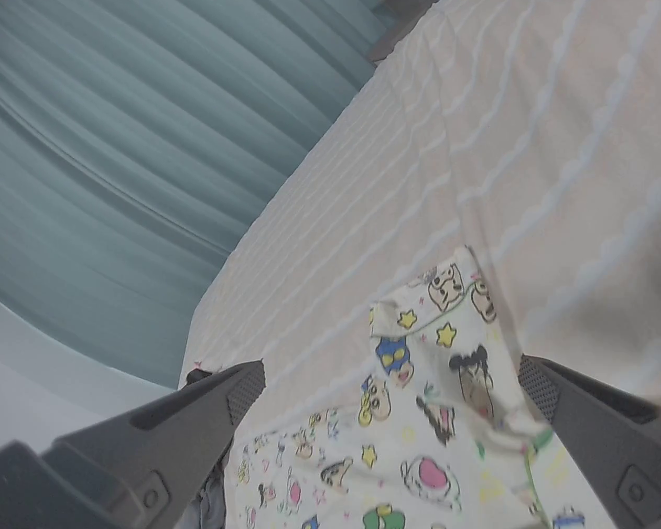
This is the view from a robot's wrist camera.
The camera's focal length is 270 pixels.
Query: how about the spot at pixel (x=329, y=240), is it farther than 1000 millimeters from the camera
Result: no
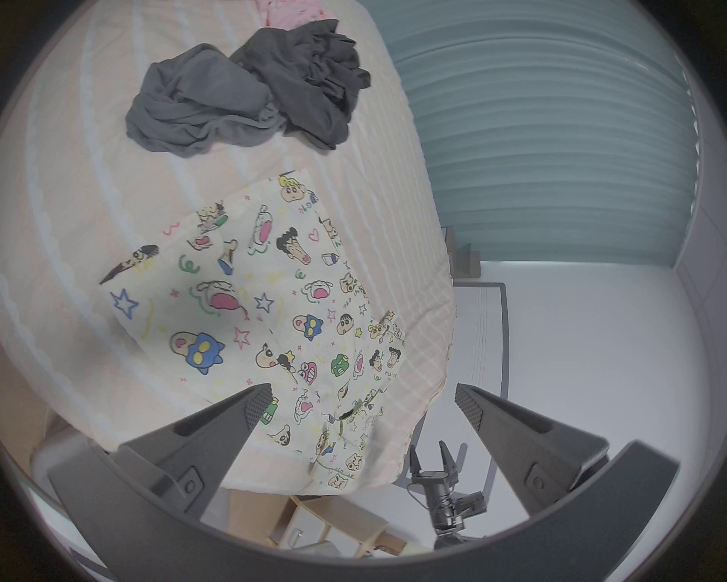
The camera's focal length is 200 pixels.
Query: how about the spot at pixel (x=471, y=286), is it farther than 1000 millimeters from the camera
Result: yes
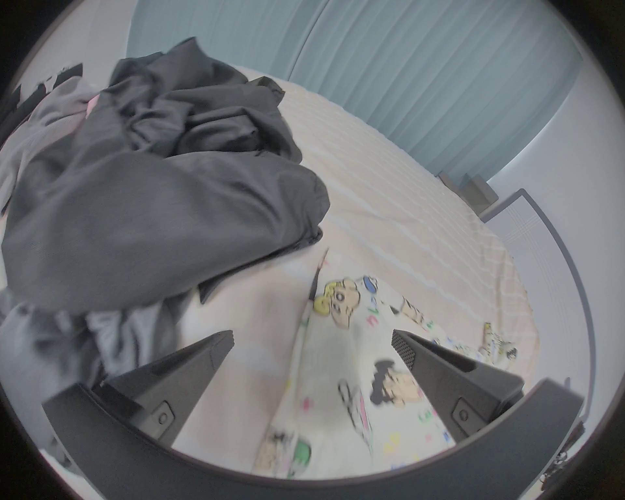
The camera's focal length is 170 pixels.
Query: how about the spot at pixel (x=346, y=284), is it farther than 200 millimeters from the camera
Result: no
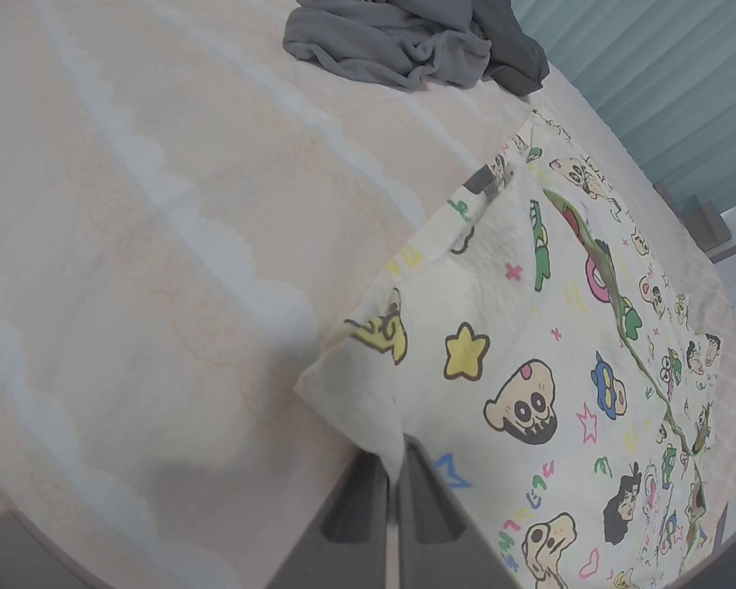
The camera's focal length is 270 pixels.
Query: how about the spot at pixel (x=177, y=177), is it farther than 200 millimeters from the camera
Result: no
